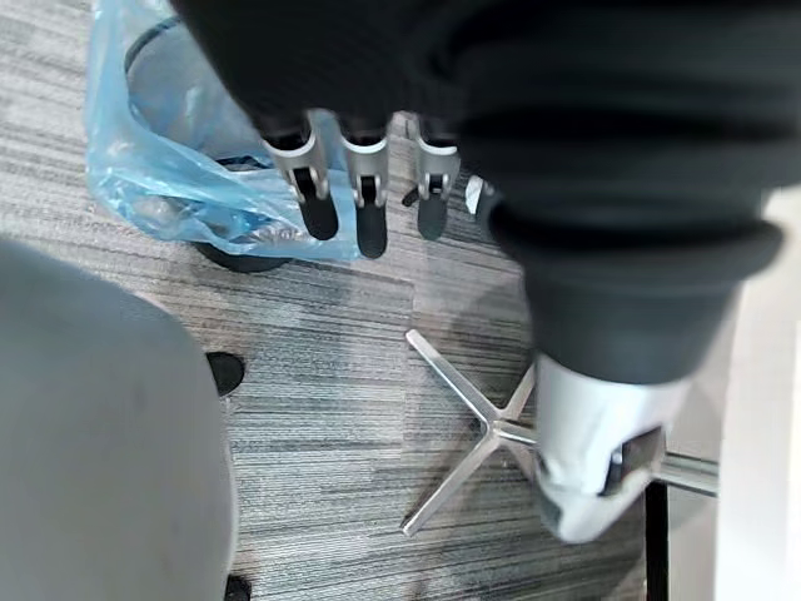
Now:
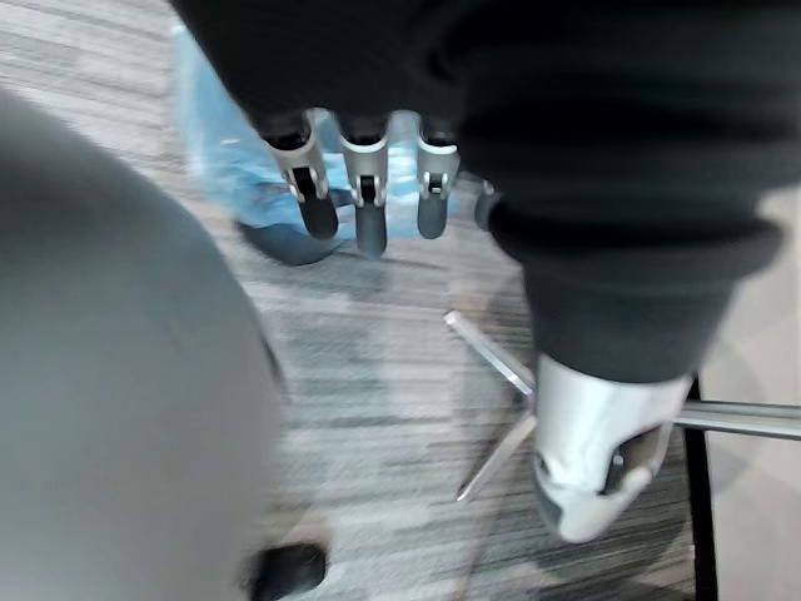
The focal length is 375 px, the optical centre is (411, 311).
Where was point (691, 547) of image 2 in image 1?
[643, 582]
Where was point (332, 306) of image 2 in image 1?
[282, 318]
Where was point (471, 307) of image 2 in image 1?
[433, 326]
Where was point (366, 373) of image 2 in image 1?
[313, 392]
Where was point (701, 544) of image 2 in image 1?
[655, 576]
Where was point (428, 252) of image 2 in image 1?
[393, 266]
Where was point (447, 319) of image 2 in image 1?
[407, 338]
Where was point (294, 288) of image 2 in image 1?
[241, 297]
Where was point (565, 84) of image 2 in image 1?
on the gripper
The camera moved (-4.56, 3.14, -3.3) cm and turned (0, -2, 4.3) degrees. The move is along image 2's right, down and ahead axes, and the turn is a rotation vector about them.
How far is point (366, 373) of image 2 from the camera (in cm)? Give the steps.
Match in image 1: (313, 392)
Lens distortion: small
Corrected for the turn = (313, 392) rotated by (0, 2, -4.3) degrees = (333, 398)
Parallax in x = 333 - 366 = -33 px
Pixels from centre = 333 - 411 = -78 px
Depth = (focal length * move right - pixels from centre * move ahead) / parallax = (375 * (-4.56) - (-78) * (-3.3)) / (-33) = (-1710 - 257.4) / (-33) = -1967.4 / (-33) = 59.6 cm
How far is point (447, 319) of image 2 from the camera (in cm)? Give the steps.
Match in image 1: (407, 338)
Lens distortion: small
Corrected for the turn = (407, 338) rotated by (0, 2, -4.3) degrees = (422, 338)
Parallax in x = 422 - 447 = -25 px
Pixels from centre = 422 - 411 = 11 px
Depth = (focal length * move right - pixels from centre * move ahead) / parallax = (375 * (-4.56) - 11 * (-3.3)) / (-25) = (-1710 - (-36.3)) / (-25) = -1673.7 / (-25) = 66.9 cm
